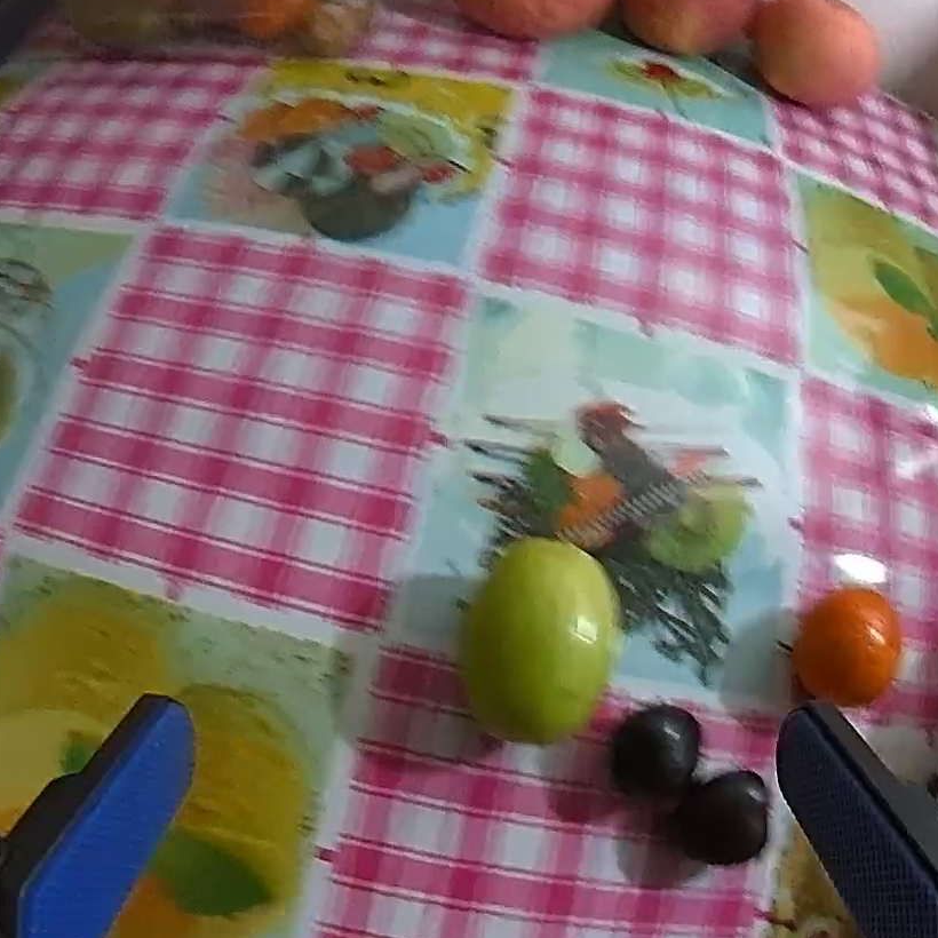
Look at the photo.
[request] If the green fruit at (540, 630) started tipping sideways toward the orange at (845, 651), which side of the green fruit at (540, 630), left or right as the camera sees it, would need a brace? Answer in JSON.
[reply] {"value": "right"}
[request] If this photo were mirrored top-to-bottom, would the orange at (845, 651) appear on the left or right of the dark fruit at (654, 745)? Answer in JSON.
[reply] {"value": "right"}
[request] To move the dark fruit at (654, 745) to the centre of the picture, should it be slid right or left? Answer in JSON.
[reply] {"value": "left"}
